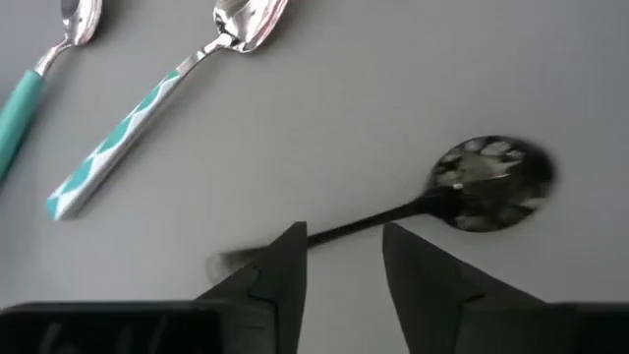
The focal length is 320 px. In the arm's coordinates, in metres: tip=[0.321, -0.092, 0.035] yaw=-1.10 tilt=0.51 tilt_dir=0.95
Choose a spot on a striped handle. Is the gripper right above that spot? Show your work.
Striped handle: at (82, 182)
Going straight down, the gripper lands at: (361, 229)
Gap right in the picture ≈ -0.159 m
Gap up in the picture ≈ 0.026 m
Picture right, in the arm's axes = (cos(yaw), sin(yaw)) = (cos(-1.10), sin(-1.10)) = (0.454, -0.891)
Picture up, in the arm's axes = (-sin(yaw), cos(yaw)) = (0.891, 0.454)
Move = gap right · picture right + gap up · picture up = -0.159 · (0.454, -0.891) + 0.026 · (0.891, 0.454) = (-0.049, 0.153) m
Target = tip + move = (0.321, -0.092) + (-0.049, 0.153) = (0.272, 0.061) m
Distance to move = √((-0.049)² + 0.153²) = 0.161 m
Lined up (within 0.02 m)? 0.161 ≥ 0.02, so no
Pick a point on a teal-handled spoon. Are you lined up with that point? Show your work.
Teal-handled spoon: at (77, 24)
Going straight down, the gripper lands at: (361, 229)
Gap right in the picture ≈ -0.163 m
Gap up in the picture ≈ 0.120 m
Picture right, in the arm's axes = (cos(yaw), sin(yaw)) = (cos(-1.10), sin(-1.10)) = (0.454, -0.891)
Picture up, in the arm's axes = (-sin(yaw), cos(yaw)) = (0.891, 0.454)
Move = gap right · picture right + gap up · picture up = -0.163 · (0.454, -0.891) + 0.120 · (0.891, 0.454) = (0.033, 0.200) m
Target = tip + move = (0.321, -0.092) + (0.033, 0.200) = (0.354, 0.108) m
Distance to move = √(0.033² + 0.200²) = 0.203 m
Lined up (within 0.02 m)? 0.203 ≥ 0.02, so no
